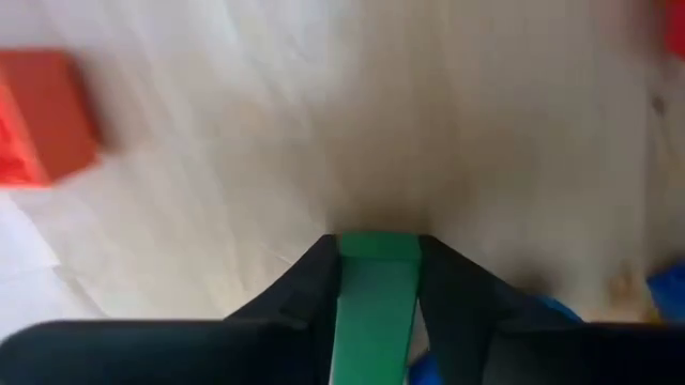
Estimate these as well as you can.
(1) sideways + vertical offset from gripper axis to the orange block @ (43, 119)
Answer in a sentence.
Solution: I'd say 8.1 centimetres left and 4.5 centimetres up.
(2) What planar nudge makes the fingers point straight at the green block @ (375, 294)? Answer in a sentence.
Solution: Shift it 0.2 centimetres left and 0.5 centimetres down.
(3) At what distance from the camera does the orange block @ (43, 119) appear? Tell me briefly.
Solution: Around 8.1 centimetres.
